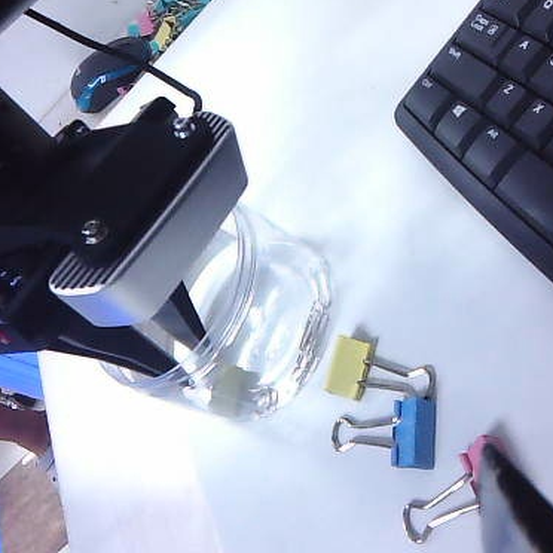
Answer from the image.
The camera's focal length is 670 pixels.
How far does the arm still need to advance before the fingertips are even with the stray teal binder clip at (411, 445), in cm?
11.3

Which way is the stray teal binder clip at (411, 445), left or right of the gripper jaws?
right

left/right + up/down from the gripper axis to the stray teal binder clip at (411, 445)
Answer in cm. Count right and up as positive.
5.3, -14.0

